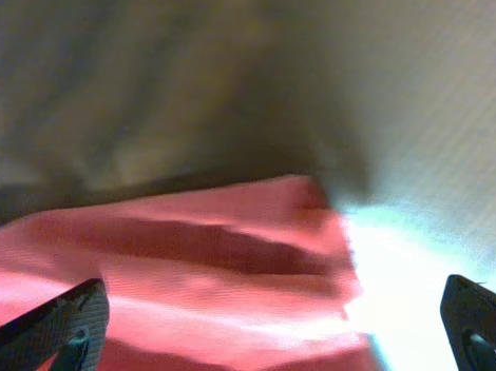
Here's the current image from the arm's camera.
[request] Does the red cloth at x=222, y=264 lie closer than 2.2 cm to the tips of the claw?
[reply] No.
